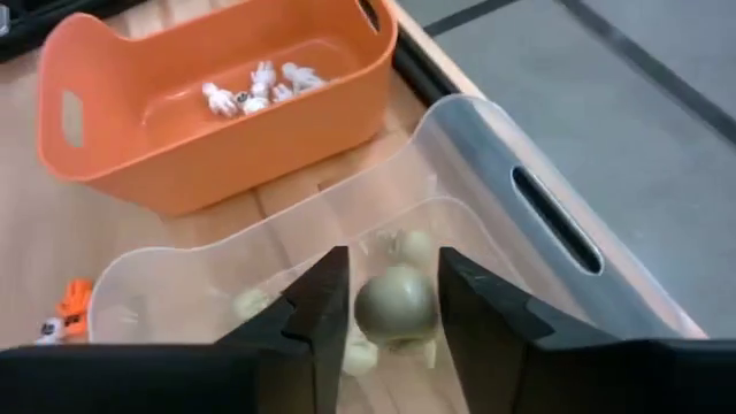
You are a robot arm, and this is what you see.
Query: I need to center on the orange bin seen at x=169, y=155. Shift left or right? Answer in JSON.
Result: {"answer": "left"}
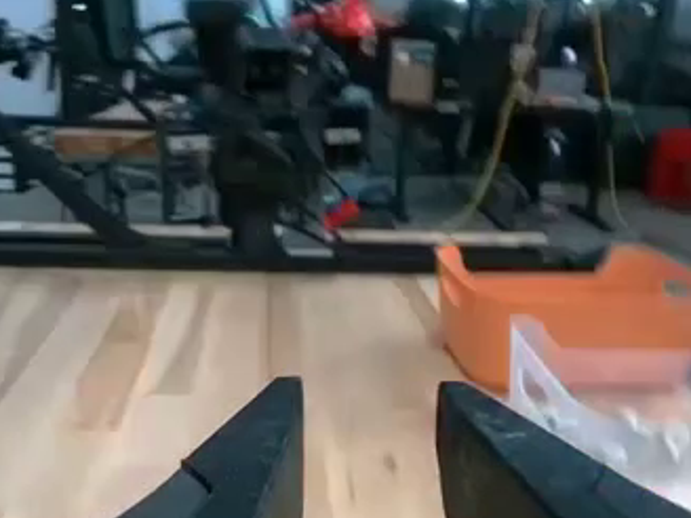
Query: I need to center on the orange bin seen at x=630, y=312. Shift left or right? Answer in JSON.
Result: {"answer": "right"}
